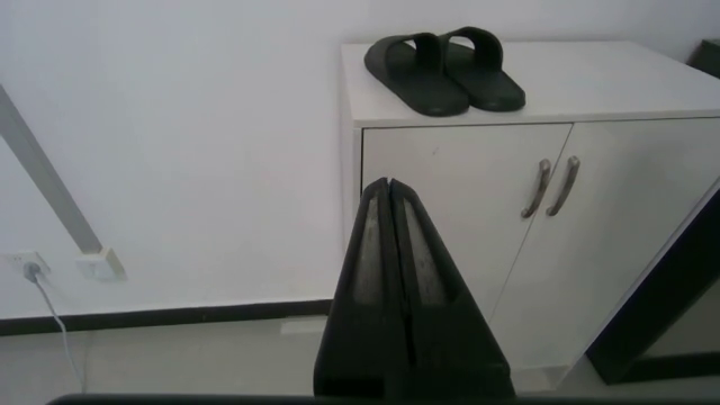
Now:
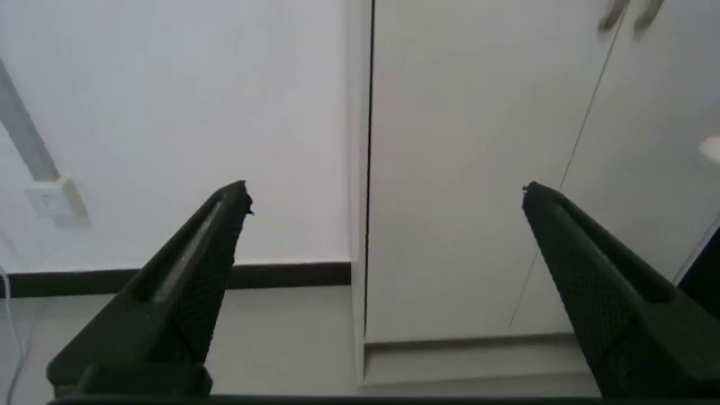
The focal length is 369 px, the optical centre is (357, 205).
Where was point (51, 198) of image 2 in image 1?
[97, 267]
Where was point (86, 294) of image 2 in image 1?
[124, 326]
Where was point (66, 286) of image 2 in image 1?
[109, 322]
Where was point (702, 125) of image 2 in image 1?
[595, 261]
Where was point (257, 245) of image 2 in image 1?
[265, 288]
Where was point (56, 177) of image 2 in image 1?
[100, 249]
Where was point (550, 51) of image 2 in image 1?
[487, 231]
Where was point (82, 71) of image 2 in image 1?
[119, 178]
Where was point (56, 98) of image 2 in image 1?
[98, 197]
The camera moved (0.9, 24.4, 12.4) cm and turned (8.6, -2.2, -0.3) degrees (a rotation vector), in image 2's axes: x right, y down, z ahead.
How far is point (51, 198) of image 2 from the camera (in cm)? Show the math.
In image 1: (97, 267)
Lens distortion: small
Without the rotation = (97, 267) rotated by (-8.6, 2.2, 0.3) degrees = (108, 322)
Disparity in y = 322 − 198 = 124 px
Pixels from centre = 322 − 205 = 117 px
Depth = (focal length × move down − pixels from centre × move ahead) / disparity = (369 × 24.4 − 117 × 12.4) / 124 = (9003.6 − 1450.8) / 124 = 7552.8 / 124 = 60.9 cm
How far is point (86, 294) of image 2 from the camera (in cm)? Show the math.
In image 1: (124, 326)
Lens distortion: small
Without the rotation = (124, 326) rotated by (-8.6, 2.2, 0.3) degrees = (129, 386)
Disparity in y = 386 − 294 = 92 px
Pixels from centre = 386 − 205 = 181 px
Depth = (focal length × move down − pixels from centre × move ahead) / disparity = (369 × 24.4 − 181 × 12.4) / 92 = (9003.6 − 2244.4) / 92 = 6759.2 / 92 = 73.5 cm
